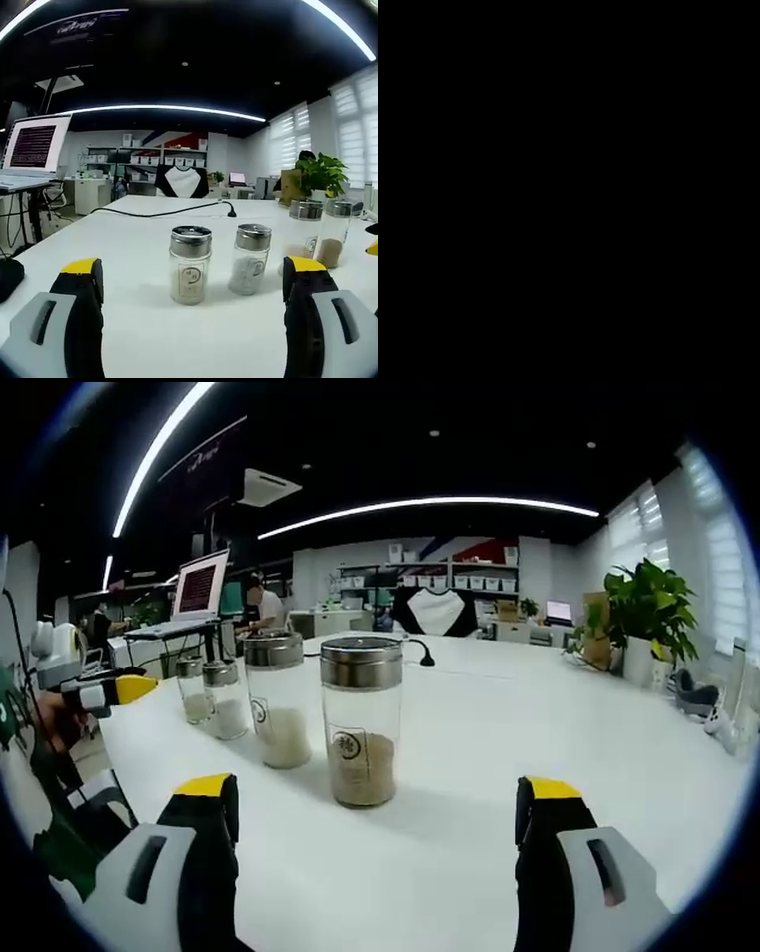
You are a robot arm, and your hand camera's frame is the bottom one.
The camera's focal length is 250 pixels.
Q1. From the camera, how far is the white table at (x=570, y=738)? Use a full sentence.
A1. Measured from the camera, the white table at (x=570, y=738) is 0.237 m away.

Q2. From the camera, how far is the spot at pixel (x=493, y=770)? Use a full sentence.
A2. Measured from the camera, the spot at pixel (x=493, y=770) is 0.205 m away.

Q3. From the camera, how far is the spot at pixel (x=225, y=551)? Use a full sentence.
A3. Measured from the camera, the spot at pixel (x=225, y=551) is 0.667 m away.

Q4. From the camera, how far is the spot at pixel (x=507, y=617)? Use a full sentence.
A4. Measured from the camera, the spot at pixel (x=507, y=617) is 2.539 m away.

